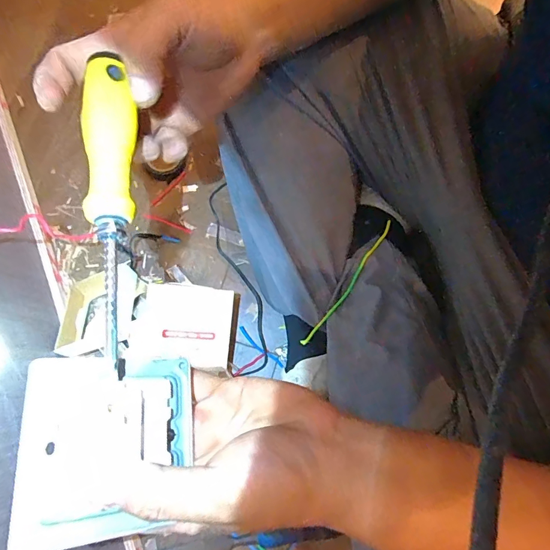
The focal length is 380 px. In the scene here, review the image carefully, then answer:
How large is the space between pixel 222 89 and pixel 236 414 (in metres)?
0.239

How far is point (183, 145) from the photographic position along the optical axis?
28.3 cm

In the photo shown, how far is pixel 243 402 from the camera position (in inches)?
9.75

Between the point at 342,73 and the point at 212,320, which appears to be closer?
the point at 342,73

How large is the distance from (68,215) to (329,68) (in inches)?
16.50

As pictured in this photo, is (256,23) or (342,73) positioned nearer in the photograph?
(256,23)

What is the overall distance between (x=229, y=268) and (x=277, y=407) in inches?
13.20

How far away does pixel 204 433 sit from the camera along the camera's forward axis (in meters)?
0.235

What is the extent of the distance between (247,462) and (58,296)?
0.451 metres

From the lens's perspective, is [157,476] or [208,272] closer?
[157,476]

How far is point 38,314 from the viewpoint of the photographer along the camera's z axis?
18.32 inches

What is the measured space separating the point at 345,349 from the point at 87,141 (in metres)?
0.303

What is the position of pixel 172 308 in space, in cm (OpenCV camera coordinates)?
(-11.5, 3.7, 43.1)

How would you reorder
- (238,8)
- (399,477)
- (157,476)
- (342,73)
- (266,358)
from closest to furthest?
1. (157,476)
2. (399,477)
3. (238,8)
4. (342,73)
5. (266,358)

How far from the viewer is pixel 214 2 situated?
245 millimetres

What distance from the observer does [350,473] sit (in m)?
0.205

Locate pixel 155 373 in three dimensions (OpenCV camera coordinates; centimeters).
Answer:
(-7.1, 5.9, 22.9)

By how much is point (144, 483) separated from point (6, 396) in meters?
0.245

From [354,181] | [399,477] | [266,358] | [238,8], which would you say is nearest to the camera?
[399,477]

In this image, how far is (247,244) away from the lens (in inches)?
20.10

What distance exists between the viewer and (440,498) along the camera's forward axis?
207 mm

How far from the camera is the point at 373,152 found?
16.07 inches

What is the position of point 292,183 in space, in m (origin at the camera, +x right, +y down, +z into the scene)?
(0.019, -0.099, 0.418)
